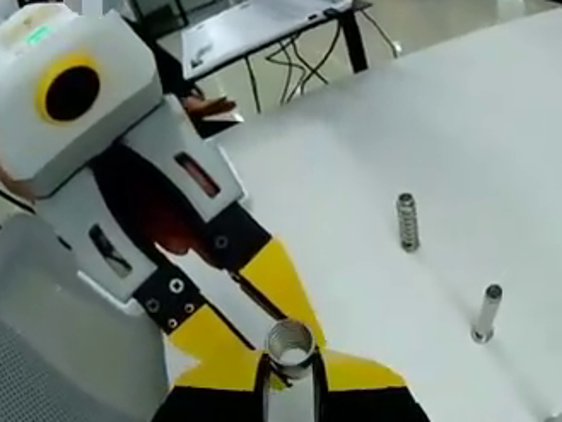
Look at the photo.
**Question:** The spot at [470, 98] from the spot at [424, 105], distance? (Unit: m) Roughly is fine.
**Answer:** 0.07

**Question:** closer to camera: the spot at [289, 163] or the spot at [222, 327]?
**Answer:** spot at [222, 327]

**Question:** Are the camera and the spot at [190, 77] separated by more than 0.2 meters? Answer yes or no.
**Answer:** Yes

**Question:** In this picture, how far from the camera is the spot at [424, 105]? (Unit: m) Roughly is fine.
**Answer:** 0.47

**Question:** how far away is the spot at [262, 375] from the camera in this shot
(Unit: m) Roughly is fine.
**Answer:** 0.09

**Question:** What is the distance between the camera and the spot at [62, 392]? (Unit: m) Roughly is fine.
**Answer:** 0.23

